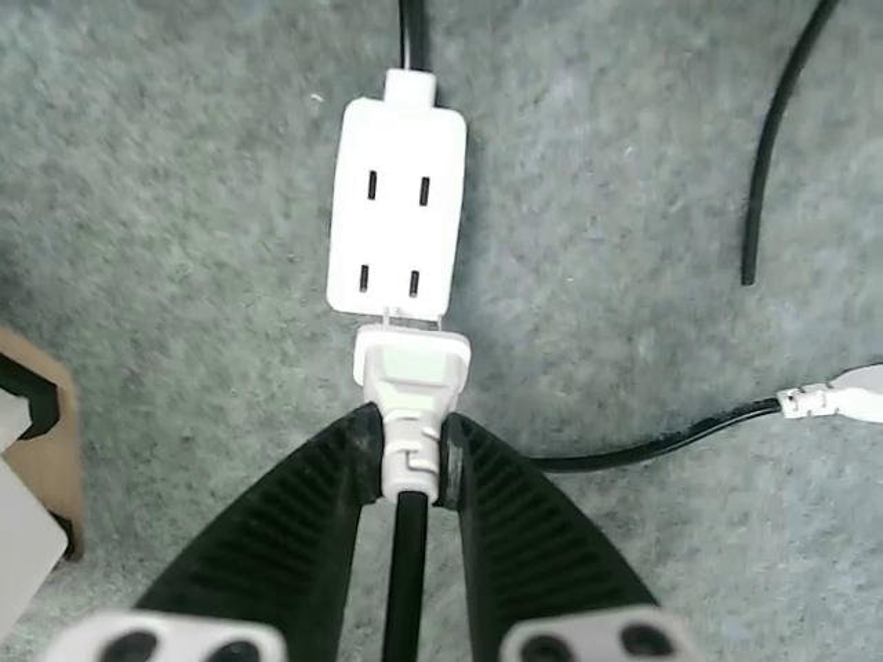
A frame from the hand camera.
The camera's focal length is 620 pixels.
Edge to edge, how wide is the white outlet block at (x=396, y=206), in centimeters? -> Maybe 2.9cm.
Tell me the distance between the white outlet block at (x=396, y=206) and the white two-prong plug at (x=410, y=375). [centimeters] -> Straight line: 3.9cm.
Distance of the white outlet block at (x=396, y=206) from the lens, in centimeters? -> Its depth is about 14.2cm.
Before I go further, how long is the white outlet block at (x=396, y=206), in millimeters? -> I'd guess 56mm.
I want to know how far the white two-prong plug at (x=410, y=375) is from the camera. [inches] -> Close to 5.3in.
